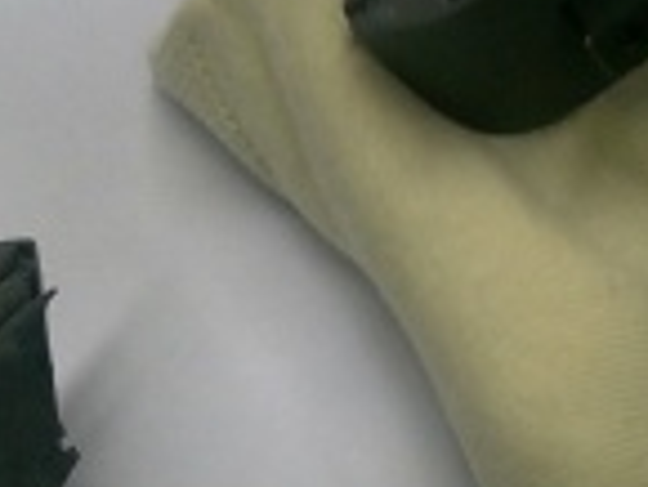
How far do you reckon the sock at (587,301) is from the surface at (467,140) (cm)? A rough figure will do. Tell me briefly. Roughly 2 cm.
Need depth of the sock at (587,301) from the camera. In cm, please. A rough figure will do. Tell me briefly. About 10 cm from the camera.
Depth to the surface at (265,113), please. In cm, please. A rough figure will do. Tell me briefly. It's about 12 cm away.
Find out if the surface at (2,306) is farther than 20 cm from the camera No
